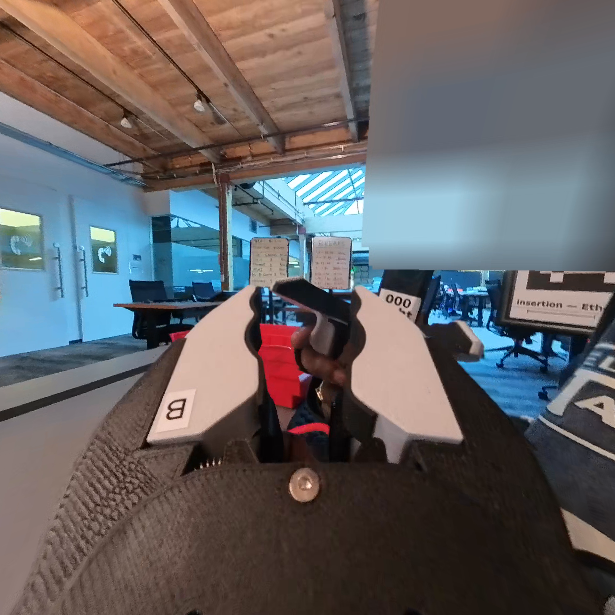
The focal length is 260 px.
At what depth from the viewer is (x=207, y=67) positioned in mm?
3000

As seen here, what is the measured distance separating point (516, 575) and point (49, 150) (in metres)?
5.858

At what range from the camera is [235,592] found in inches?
1.49

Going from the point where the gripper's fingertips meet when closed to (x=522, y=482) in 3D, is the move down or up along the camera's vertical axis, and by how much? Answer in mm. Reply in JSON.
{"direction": "down", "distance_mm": 46}

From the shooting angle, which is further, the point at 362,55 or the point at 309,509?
the point at 362,55

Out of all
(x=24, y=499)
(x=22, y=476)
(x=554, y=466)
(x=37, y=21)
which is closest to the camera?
(x=554, y=466)

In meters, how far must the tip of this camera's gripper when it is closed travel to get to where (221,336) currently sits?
0.063

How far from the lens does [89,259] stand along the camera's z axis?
441.0 centimetres

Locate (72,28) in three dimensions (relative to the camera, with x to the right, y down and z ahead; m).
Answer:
(-2.250, -2.667, 2.471)

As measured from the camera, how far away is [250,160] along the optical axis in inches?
180.67

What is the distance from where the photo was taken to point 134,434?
0.062 meters

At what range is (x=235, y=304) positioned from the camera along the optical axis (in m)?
0.109

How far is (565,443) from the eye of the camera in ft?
0.499

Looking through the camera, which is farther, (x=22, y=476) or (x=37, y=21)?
(x=37, y=21)

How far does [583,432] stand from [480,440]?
150mm

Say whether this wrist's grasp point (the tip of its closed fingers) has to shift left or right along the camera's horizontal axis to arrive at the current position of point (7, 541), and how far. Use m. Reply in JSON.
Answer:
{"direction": "left", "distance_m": 0.227}

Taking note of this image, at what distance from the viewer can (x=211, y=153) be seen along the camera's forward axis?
4470mm

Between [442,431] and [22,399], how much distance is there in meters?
0.675

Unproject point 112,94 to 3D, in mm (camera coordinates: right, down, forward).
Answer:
(-2583, -2817, 3420)

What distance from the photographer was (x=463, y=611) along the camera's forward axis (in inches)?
1.43

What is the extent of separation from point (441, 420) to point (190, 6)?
143.33 inches

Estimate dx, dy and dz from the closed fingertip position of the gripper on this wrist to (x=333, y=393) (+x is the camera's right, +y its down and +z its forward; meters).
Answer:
(0.020, 0.074, 0.049)

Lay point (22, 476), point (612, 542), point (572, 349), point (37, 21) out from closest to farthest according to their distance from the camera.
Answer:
point (612, 542)
point (22, 476)
point (572, 349)
point (37, 21)

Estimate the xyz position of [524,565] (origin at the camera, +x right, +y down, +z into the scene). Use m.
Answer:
(0.034, 0.040, 0.040)

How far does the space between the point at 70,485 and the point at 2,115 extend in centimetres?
569.1

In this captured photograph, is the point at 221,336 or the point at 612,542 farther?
the point at 612,542

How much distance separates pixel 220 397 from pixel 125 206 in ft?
20.844
